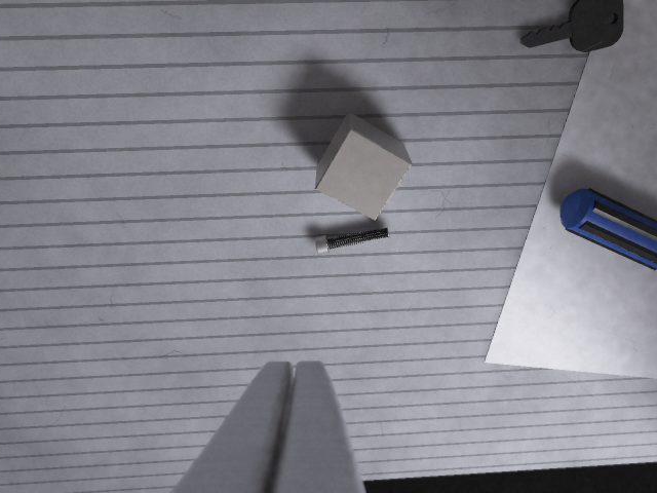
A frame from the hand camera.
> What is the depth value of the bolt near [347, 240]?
approximately 248mm
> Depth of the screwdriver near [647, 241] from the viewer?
approximately 230mm
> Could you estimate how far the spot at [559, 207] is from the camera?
approximately 245mm
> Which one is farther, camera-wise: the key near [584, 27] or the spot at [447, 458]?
the spot at [447, 458]
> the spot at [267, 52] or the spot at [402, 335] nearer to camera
the spot at [267, 52]
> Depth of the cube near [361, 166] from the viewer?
approximately 207mm
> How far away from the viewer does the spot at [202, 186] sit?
approximately 243mm
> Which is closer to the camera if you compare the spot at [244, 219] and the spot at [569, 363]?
the spot at [244, 219]
